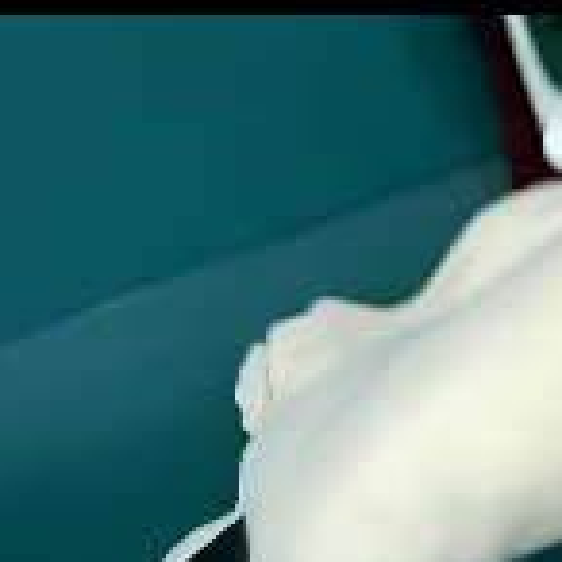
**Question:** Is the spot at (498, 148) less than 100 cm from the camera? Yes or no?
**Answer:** Yes

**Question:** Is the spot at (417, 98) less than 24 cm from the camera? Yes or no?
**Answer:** No

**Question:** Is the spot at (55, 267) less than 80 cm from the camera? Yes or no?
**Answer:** Yes

